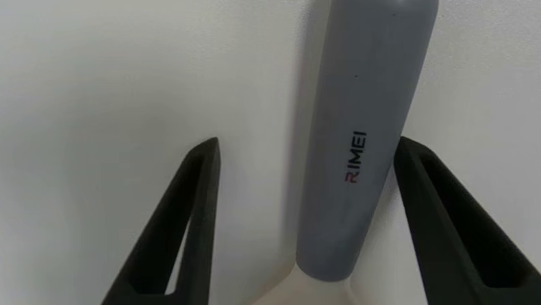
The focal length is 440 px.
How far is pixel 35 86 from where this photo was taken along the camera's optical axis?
0.118 meters

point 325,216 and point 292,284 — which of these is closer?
point 325,216

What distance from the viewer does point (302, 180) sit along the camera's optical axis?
12.7cm

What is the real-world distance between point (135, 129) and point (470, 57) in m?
0.091

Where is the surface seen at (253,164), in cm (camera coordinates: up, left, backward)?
(-0.4, 0.5, -12.6)

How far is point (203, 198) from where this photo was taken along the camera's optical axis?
106 mm

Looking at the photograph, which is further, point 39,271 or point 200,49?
point 39,271

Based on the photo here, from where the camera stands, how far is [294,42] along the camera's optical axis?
113 millimetres

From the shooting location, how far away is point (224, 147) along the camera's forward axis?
124 millimetres

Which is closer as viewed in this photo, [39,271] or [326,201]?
[326,201]

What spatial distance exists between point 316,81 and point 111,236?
7.8 centimetres

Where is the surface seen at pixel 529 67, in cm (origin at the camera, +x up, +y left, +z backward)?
(2.2, -6.7, -11.4)

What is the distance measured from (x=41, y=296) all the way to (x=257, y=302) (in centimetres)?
7.2

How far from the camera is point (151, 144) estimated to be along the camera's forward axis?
0.124 meters

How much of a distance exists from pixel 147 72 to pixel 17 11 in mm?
34

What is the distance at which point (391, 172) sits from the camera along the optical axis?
12.5cm

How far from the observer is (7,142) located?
0.124m

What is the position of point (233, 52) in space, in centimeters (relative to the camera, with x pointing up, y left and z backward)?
(2.5, 0.9, -11.4)

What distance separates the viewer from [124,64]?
0.116 meters

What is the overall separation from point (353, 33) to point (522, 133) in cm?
6.3

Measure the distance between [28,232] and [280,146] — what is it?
0.082 metres
